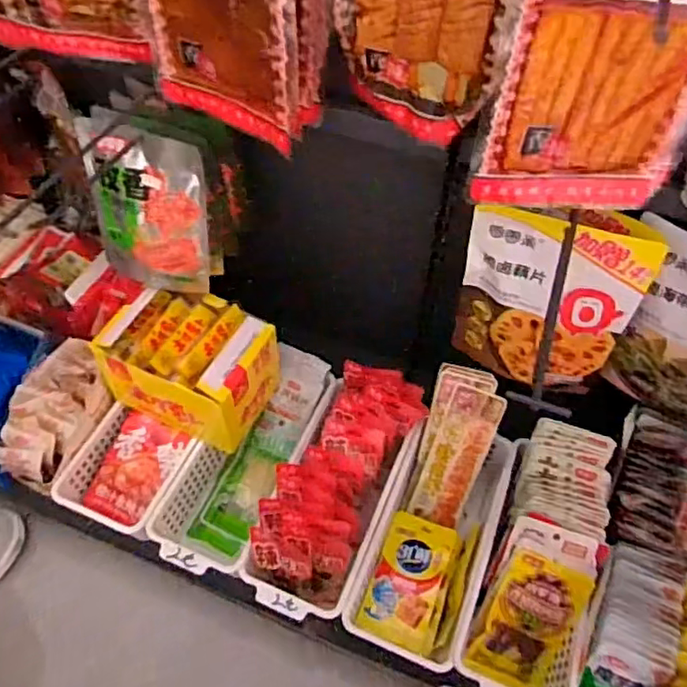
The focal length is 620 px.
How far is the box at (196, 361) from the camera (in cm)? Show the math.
Edge pixels: (108, 320), (272, 397)
Physical span ≈ 22.4 cm
Apparent span = √((272 - 108)² + (397 - 320)²) = 181 px
Distance from the camera = focal length · physical span / apparent span = 620 · 22.4 / 181 = 76.7 cm
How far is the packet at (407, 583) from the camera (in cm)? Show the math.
Edge pixels: (434, 522), (389, 641)
Physical span ≈ 14.9 cm
Apparent span = √((434 - 389)² + (641 - 522)²) = 127 px
Distance from the camera = focal length · physical span / apparent span = 620 · 14.9 / 127 = 72.7 cm
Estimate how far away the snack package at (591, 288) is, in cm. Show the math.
Edge pixels: (464, 263), (664, 262)
Physical span ≈ 21.2 cm
Apparent span = √((664 - 464)² + (263 - 262)²) = 200 px
Distance from the camera = focal length · physical span / apparent span = 620 · 21.2 / 200 = 65.7 cm
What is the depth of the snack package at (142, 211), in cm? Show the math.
Edge pixels: (112, 111), (153, 287)
Physical span ≈ 20.6 cm
Apparent span = √((153 - 112)² + (287 - 111)²) = 181 px
Distance from the camera = focal length · physical span / apparent span = 620 · 20.6 / 181 = 70.6 cm
